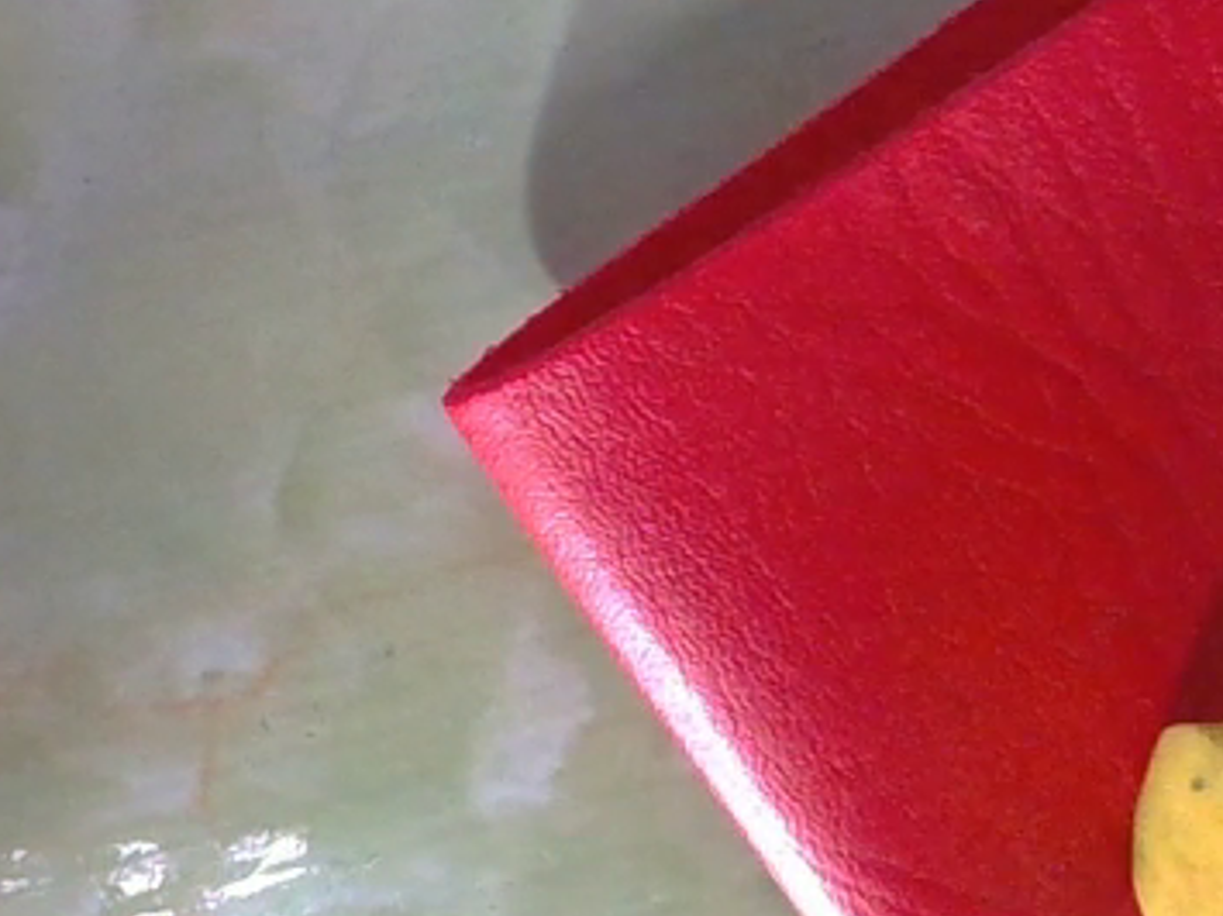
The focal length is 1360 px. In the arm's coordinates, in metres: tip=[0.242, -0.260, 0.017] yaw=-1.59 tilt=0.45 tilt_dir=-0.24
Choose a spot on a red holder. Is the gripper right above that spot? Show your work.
Red holder: at (1083, 404)
Going straight down, the gripper lands at: (452, 677)
Offset right in the picture ~ 0.038 m
Offset up in the picture ~ 0.023 m
Picture right, in the arm's axes = (cos(yaw), sin(yaw)) = (cos(-1.59), sin(-1.59)) = (-0.019, -1.000)
Picture up, in the arm's axes = (-sin(yaw), cos(yaw)) = (1.000, -0.019)
Move = offset right * picture right + offset up * picture up = 0.038 * (-0.019, -1.000) + 0.023 * (1.000, -0.019) = (0.022, -0.038) m
New position = tip + move = (0.242, -0.260) + (0.022, -0.038) = (0.264, -0.298) m
Distance to move = sqrt(0.022**2 + (-0.038)**2) = 0.044 m
Lined up (within 0.02 m)? 0.044 >= 0.02, so no
